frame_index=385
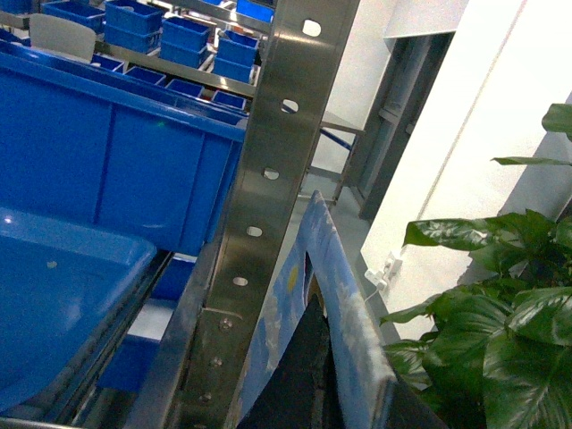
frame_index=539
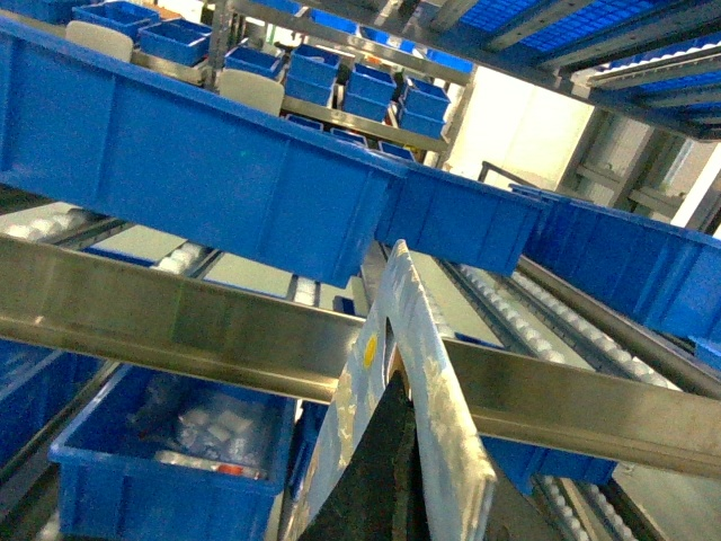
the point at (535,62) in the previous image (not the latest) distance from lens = 113.1 cm
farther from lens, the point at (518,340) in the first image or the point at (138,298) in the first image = The point at (518,340) in the first image
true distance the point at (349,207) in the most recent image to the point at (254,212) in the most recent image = 11.2 cm
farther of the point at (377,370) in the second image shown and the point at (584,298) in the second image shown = The point at (584,298) in the second image shown
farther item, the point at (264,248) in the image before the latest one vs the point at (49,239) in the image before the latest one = The point at (49,239) in the image before the latest one
